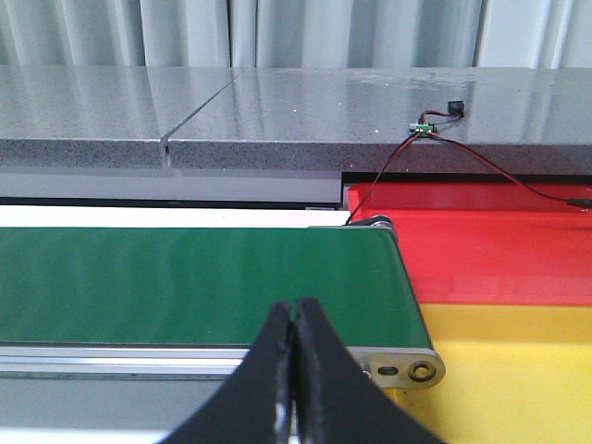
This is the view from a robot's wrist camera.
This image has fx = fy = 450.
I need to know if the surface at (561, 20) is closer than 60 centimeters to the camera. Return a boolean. false
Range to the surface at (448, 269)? 46.1 centimeters
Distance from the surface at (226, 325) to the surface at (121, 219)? 34.7 centimeters
